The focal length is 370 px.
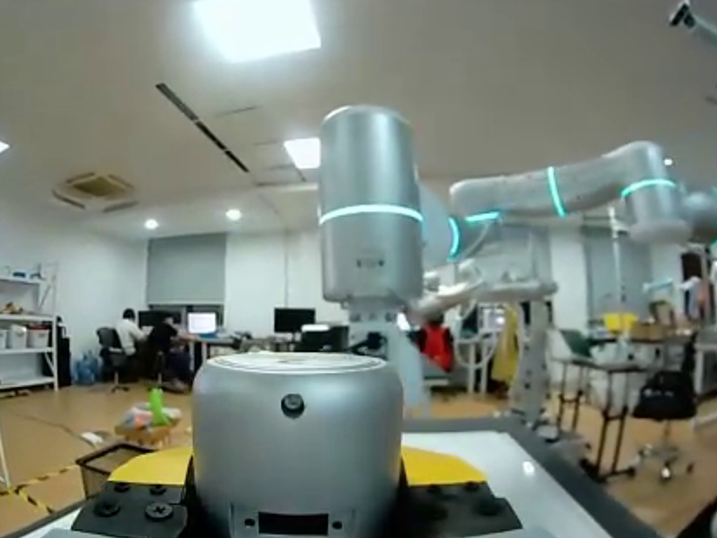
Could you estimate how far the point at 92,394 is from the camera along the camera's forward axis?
135.38 inches

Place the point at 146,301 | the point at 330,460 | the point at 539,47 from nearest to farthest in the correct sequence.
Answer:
the point at 330,460
the point at 539,47
the point at 146,301

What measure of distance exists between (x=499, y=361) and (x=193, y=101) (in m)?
4.20

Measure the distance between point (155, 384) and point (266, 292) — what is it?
210.9 centimetres

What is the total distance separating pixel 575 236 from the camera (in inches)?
180.60

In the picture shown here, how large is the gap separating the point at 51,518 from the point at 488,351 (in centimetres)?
484.6

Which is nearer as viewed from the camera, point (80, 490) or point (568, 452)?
point (80, 490)

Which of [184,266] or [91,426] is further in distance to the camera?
[184,266]

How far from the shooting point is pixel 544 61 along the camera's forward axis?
2.01 m

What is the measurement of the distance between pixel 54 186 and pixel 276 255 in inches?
126.38

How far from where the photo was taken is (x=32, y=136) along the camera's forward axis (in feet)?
6.99

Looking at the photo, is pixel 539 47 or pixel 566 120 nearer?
pixel 539 47

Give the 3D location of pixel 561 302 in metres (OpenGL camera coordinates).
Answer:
(2.824, -0.414, -4.515)

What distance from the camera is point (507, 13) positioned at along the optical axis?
5.356ft

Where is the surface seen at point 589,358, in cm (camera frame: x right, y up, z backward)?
(150.4, -53.2, -197.5)

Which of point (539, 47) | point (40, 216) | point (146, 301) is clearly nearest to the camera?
point (539, 47)

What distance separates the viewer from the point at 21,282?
3176 mm

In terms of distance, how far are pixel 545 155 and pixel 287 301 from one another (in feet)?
12.45

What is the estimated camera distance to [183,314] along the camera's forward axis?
16.463 ft

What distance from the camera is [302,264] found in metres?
5.13

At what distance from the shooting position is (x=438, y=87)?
8.064 ft

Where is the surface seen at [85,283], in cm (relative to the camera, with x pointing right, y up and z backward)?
(-391.2, -16.0, -426.2)

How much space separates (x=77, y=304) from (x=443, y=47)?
208.86 inches
